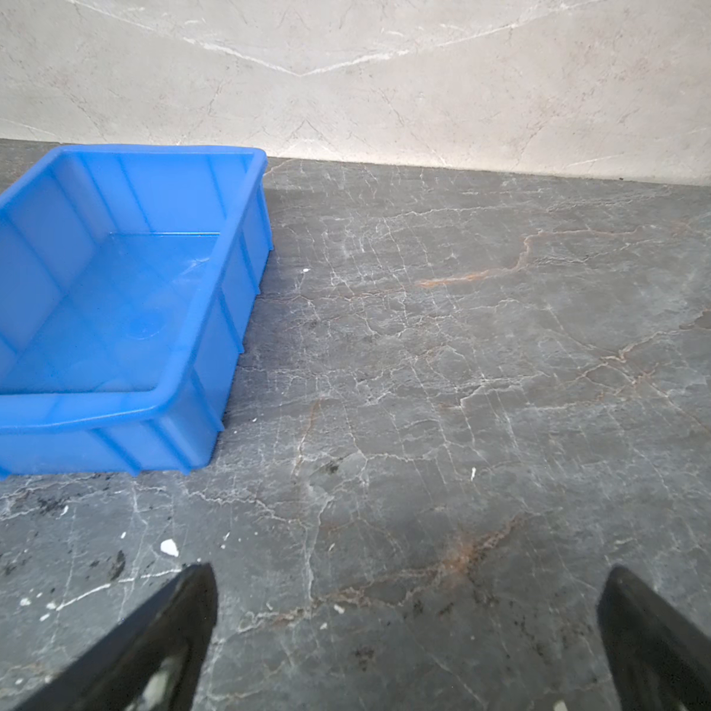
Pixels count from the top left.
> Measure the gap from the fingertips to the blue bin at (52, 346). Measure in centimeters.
~24.6 centimeters.
